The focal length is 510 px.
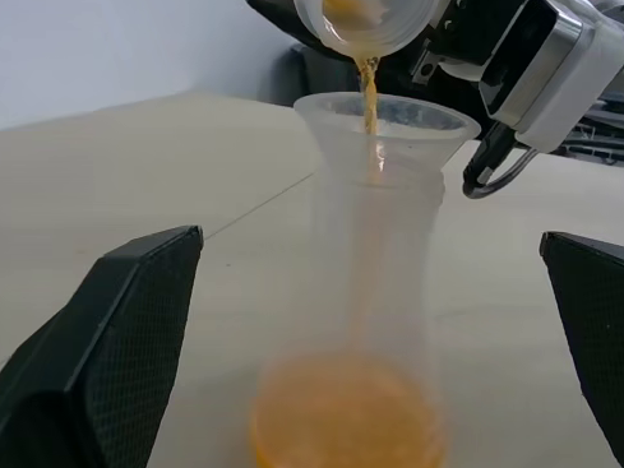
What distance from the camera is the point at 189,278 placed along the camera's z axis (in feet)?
0.316

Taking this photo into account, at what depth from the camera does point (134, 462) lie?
0.072m

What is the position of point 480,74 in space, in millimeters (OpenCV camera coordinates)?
(66, -63, 192)

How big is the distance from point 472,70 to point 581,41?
39 mm

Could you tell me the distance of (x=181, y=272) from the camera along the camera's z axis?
90 millimetres

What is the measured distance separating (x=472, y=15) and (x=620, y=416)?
0.149 m

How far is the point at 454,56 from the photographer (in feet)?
0.607

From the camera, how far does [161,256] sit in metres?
0.081

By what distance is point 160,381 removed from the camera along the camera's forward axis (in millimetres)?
79

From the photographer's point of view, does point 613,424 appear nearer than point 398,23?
Yes

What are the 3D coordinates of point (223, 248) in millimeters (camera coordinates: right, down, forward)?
(-65, 10, 381)

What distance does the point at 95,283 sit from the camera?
0.073 m

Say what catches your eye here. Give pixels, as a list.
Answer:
- funnel [386, 117]

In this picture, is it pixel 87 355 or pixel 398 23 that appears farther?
pixel 398 23

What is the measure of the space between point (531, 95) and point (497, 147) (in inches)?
1.31

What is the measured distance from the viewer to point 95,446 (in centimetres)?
6.3
